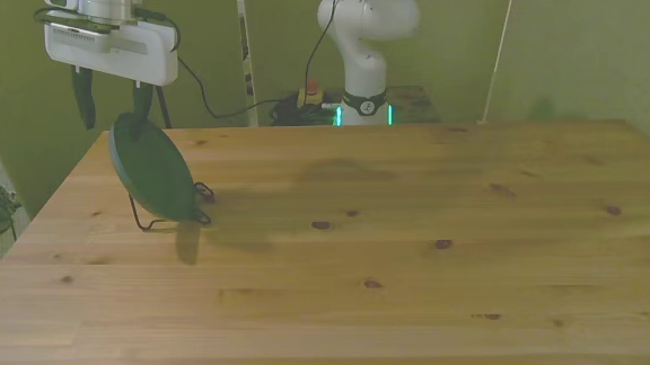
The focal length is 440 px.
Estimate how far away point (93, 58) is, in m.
0.620
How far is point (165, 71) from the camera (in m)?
0.596
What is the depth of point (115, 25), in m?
0.590
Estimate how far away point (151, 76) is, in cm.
60.1
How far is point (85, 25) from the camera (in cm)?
60.6
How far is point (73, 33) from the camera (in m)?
0.619
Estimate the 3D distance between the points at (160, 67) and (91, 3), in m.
0.113
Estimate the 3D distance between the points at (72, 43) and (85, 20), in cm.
4.2
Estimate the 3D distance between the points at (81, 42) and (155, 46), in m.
0.120
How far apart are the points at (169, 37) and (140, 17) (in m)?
0.050
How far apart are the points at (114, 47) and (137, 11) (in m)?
0.060
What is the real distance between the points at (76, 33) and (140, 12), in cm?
10.7
